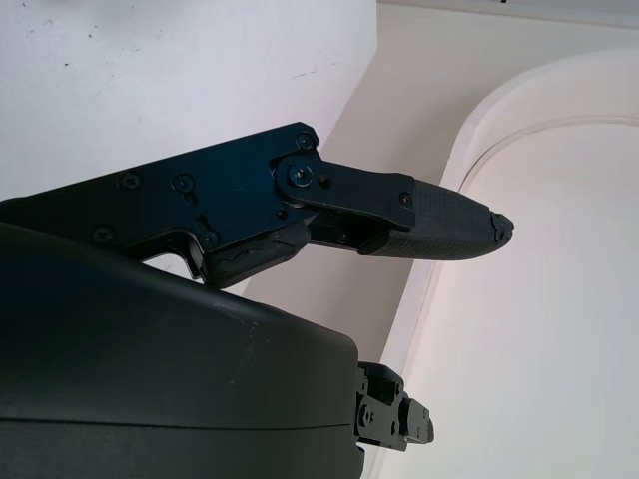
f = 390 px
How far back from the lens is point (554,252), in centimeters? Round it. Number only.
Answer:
74
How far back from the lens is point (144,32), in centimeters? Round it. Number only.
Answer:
37
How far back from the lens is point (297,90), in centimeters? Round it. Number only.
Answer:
69
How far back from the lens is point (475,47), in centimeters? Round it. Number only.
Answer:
104
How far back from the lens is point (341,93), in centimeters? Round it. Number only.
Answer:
90
